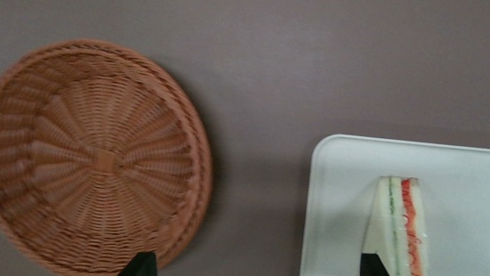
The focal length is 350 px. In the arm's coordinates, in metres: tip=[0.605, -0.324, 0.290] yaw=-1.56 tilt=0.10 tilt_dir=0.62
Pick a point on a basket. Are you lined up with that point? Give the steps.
Basket: pixel (105, 156)
Going straight down, the gripper lands at: (288, 168)
Offset right in the image ≈ -0.238 m
Offset up in the image ≈ 0.020 m
Image right, in the arm's axes = (cos(yaw), sin(yaw)) = (cos(-1.56), sin(-1.56)) = (0.011, -1.000)
Image up, in the arm's axes = (-sin(yaw), cos(yaw)) = (1.000, 0.011)
Move = offset right · image right + offset up · image up = -0.238 · (0.011, -1.000) + 0.020 · (1.000, 0.011) = (0.017, 0.238) m
Goal = tip + move = (0.605, -0.324) + (0.017, 0.238) = (0.622, -0.086) m
Length of the move = √(0.017² + 0.238²) = 0.239 m
Lined up (within 0.02 m)? 0.239 ≥ 0.02, so no
